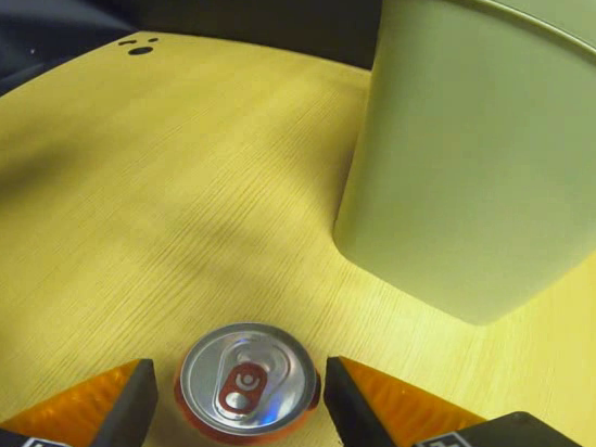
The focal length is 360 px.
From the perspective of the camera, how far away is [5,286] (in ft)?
0.706

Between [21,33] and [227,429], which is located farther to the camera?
[21,33]

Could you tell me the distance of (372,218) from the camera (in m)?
0.233

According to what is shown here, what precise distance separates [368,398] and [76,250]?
26.4 cm

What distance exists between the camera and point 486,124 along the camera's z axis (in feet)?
0.469

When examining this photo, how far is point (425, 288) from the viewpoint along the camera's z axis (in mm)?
247

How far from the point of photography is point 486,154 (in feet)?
0.505

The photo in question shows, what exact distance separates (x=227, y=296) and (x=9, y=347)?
0.183 metres

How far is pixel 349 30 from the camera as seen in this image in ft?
1.659

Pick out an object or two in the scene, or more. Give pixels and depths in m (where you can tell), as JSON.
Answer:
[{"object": "bin", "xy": [507, 135], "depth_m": 0.140}, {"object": "pop can", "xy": [246, 381]}, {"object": "round wooden table", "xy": [104, 189], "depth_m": 0.308}]

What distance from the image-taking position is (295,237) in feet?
0.962

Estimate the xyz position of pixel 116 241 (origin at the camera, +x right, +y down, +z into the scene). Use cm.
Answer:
(-15.2, 1.8, 26.6)

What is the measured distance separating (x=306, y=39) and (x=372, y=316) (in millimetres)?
558

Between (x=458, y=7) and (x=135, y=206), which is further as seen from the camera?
(x=135, y=206)

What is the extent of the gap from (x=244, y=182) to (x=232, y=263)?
4.08 inches

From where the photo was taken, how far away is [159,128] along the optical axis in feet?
1.277

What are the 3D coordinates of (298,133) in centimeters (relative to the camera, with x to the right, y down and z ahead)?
(0.3, -12.0, 40.2)

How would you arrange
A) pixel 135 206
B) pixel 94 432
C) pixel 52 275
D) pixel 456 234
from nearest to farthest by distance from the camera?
pixel 94 432
pixel 456 234
pixel 52 275
pixel 135 206
